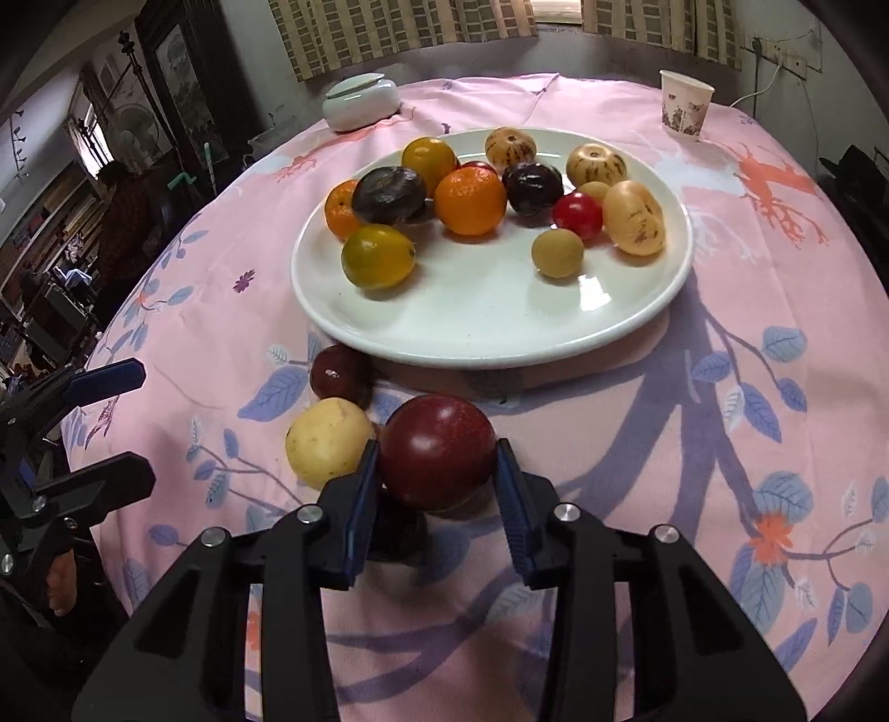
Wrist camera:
> Copying the photo's arrangement of the round dark-red smooth-skinned fruit at [436, 442] and the paper cup onto a shelf, which side would the round dark-red smooth-skinned fruit at [436, 442] occupy, right or left?
Left
> If the arm is centered on the paper cup and needs to be centered on the round dark-red smooth-skinned fruit at [436, 442], does it move left or right in the camera view?
Left
> Measuring distance in pixels from the image's bottom edge, which of the paper cup or the pale yellow fruit at [325, 440] is closer?
The pale yellow fruit
> In a re-render with exponential distance fog, which would show stronger contrast, the paper cup or the round dark-red smooth-skinned fruit at [436, 442]?
The round dark-red smooth-skinned fruit
